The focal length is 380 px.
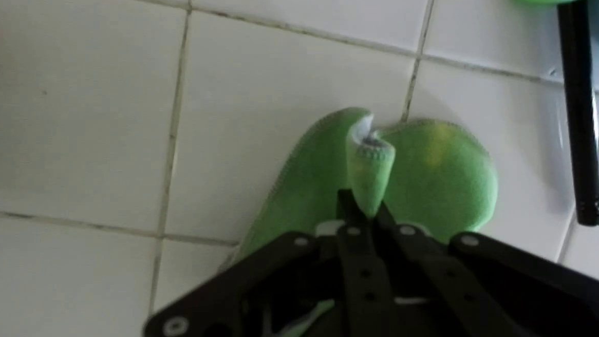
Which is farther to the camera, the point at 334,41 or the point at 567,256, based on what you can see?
the point at 567,256

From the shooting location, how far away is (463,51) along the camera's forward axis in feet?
0.63

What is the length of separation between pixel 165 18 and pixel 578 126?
8.13 inches

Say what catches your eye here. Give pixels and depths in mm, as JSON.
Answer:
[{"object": "green cloth", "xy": [437, 183], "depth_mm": 186}, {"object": "green-handled utensil", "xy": [578, 112], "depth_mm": 189}, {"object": "white tiled countertop", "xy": [90, 122], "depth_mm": 176}]

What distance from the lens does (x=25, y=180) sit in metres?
0.18

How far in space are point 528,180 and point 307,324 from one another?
0.518 ft

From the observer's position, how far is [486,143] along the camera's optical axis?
202mm

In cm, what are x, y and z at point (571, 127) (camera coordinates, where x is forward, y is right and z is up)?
(19.3, 13.7, 2.0)

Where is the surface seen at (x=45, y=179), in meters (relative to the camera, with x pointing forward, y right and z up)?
(0.178, -0.122, -0.005)

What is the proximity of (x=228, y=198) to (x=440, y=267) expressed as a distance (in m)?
0.12

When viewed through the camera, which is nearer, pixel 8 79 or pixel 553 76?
pixel 8 79

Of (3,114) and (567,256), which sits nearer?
(3,114)

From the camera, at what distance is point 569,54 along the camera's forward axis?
18.4 cm

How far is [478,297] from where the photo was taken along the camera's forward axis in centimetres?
8.9

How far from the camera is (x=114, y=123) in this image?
17.7 centimetres

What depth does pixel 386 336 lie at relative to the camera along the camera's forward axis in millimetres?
74

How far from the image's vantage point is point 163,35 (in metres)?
0.17

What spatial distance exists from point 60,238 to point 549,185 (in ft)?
0.85
